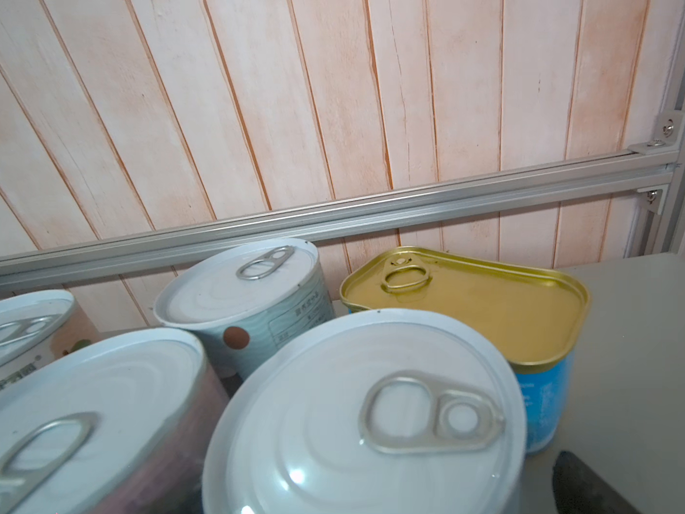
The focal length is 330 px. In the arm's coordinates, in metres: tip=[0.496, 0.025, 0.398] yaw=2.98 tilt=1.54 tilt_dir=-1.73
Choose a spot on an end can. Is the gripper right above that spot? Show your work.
End can: at (366, 454)
Going straight down, the gripper lands at: (387, 471)
Gap right in the picture ≈ 0.000 m
Gap up in the picture ≈ -0.014 m (as if seen from straight overhead; perspective puts the point's pixel above the landing spot)
Picture right, in the arm's axes = (cos(yaw), sin(yaw)) = (cos(2.98), sin(2.98)) = (-0.987, 0.161)
Picture up, in the arm's axes = (-sin(yaw), cos(yaw)) = (-0.161, -0.987)
Move = gap right × picture right + gap up × picture up = 0.000 × (-0.987, 0.161) + (-0.014) × (-0.161, -0.987) = (0.002, 0.014) m
Goal = tip + move = (0.496, 0.025) + (0.002, 0.014) = (0.498, 0.039) m
Length of the move = √(0.002² + 0.014²) = 0.014 m
Lined up (within 0.02 m)? 0.014 < 0.02, so yes
